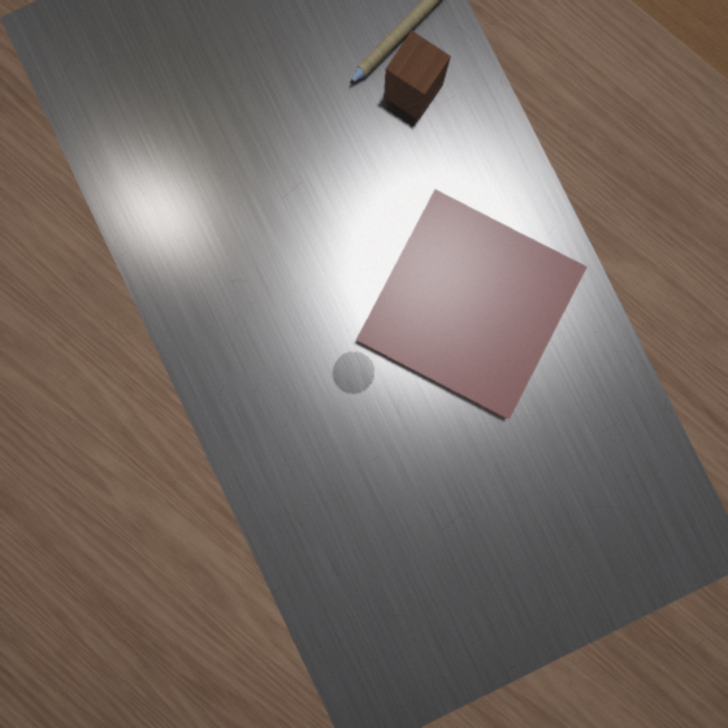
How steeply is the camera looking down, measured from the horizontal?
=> 88 degrees
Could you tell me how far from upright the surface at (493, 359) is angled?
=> 90 degrees
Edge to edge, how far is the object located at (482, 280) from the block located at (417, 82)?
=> 1.9 inches
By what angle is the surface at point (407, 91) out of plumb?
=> 1 degree
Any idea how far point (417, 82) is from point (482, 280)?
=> 4.7 inches
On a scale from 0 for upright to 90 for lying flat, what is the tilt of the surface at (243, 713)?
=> 90 degrees
